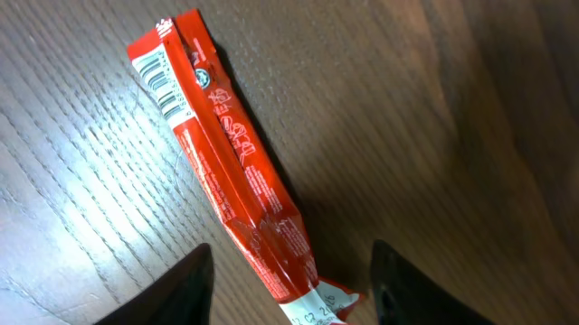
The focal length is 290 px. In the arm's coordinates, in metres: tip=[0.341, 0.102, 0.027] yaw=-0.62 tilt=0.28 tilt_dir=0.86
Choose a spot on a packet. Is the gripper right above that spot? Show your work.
Packet: at (174, 58)
Where the gripper would land: (284, 224)
Gap right in the picture ≈ -0.043 m
Gap up in the picture ≈ 0.071 m
Picture right, in the arm's axes = (cos(yaw), sin(yaw)) = (cos(-0.62), sin(-0.62)) = (0.814, -0.581)
Picture up, in the arm's axes = (-sin(yaw), cos(yaw)) = (0.581, 0.814)
Move = gap right × picture right + gap up × picture up = -0.043 × (0.814, -0.581) + 0.071 × (0.581, 0.814) = (0.006, 0.083) m
Goal = tip + move = (0.341, 0.102) + (0.006, 0.083) = (0.347, 0.185) m
Distance to move = √(0.006² + 0.083²) = 0.083 m
Lined up (within 0.02 m)? 0.083 ≥ 0.02, so no
